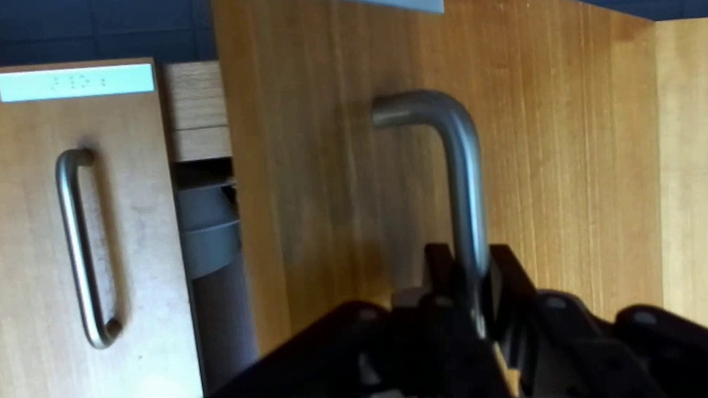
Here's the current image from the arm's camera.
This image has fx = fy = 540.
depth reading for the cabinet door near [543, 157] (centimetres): 23.9
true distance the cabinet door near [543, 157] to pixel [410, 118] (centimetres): 10.6
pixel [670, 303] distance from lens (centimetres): 35.2
